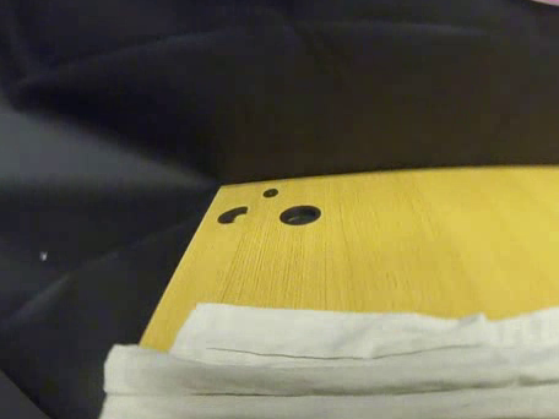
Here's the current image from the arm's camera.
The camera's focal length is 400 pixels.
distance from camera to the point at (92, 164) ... 560 mm.
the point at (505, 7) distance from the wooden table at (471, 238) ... 359 mm.
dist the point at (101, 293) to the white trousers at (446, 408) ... 539 mm.
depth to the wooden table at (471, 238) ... 432 mm.
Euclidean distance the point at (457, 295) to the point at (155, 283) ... 466 mm.
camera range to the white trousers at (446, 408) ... 211 mm.
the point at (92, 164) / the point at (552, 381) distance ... 643 mm.
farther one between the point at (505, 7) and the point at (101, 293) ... The point at (101, 293).
